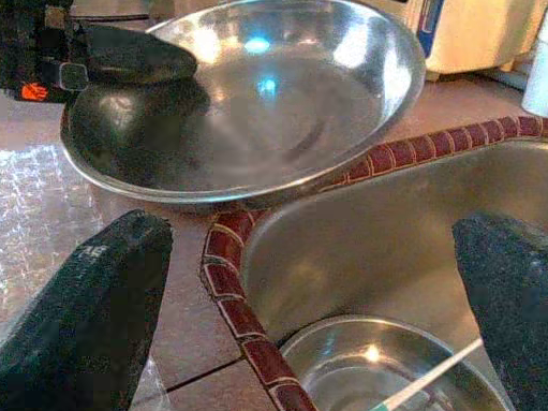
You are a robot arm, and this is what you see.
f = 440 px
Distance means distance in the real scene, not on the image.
The Euclidean distance from the point at [485, 269] to the point at [359, 217] measures 186 millimetres.
Out of the point at [175, 48] and the point at [29, 82], the one further from the camera is the point at [175, 48].
By my estimate, the point at [485, 269] is 87 millimetres from the camera.
The difference in camera distance, the point at [359, 217] minus the point at [371, 89], is 43 millimetres.
The depth of the point at [297, 206] is 235 millimetres.
The range from the camera to the point at [141, 252] is 80 millimetres.
